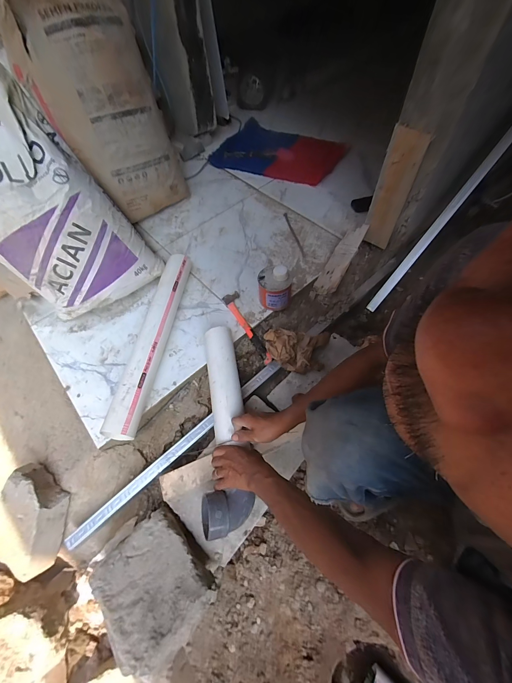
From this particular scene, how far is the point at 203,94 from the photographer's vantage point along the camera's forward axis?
120.3 centimetres

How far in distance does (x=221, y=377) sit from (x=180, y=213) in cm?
75.6

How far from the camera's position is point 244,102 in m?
1.558

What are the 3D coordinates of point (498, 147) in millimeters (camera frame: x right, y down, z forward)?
(642, -514, 731)

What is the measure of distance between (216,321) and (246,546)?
0.573 m

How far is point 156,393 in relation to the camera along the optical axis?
72.8 cm

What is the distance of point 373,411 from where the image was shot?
33.0cm

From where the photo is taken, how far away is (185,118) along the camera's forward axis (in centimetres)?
126.3

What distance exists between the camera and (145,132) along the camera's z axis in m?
0.932

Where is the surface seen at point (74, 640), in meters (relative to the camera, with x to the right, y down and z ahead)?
(-0.421, 0.694, 0.641)

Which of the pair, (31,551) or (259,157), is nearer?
(31,551)

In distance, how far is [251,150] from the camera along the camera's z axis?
1248 millimetres

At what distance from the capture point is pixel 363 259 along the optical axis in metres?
0.965

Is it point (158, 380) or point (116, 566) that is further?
point (158, 380)

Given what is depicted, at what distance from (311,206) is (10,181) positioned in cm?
92.1

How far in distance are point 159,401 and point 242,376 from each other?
244 mm

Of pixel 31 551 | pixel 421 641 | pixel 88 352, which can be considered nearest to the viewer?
pixel 421 641

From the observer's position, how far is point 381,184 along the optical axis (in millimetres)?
794

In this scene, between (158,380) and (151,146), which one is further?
(151,146)

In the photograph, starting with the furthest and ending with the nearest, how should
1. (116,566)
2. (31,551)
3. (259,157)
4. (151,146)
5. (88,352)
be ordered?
(259,157) > (151,146) > (88,352) > (31,551) > (116,566)

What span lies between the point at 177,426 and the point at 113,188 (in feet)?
2.696

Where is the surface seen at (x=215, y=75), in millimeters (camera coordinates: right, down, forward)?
(-179, -1170, 1215)

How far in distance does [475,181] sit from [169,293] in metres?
0.912
